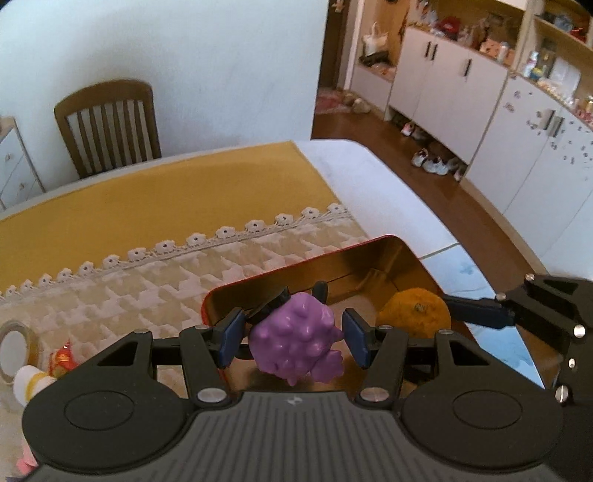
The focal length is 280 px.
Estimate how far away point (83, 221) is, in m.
0.297
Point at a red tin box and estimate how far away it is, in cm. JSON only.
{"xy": [346, 269], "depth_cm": 25.1}
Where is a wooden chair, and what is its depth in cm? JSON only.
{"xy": [108, 126], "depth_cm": 77.5}
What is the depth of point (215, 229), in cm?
30.8
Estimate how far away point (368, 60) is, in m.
2.238
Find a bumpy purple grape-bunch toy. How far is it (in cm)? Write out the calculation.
Pixel: (297, 339)
Opposite edges: (256, 365), (335, 326)
Size in pixels = √((335 - 256)² + (365 - 326)²) = 88 px
Physical size ≈ 4.6 cm
Distance from the camera = focal length · physical size / size in pixels = 280 · 4.6 / 88 = 14.6 cm
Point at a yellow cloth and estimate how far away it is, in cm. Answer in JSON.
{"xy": [148, 197], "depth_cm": 33.2}
